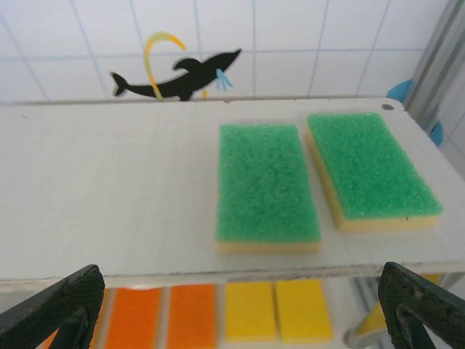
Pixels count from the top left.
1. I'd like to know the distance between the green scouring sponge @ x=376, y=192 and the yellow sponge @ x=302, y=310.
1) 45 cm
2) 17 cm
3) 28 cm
3)
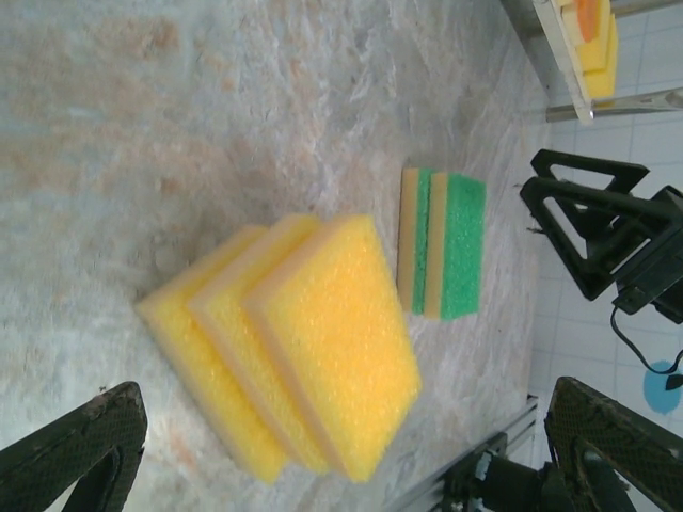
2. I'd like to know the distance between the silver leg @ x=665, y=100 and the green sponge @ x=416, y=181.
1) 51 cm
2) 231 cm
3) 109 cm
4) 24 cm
1)
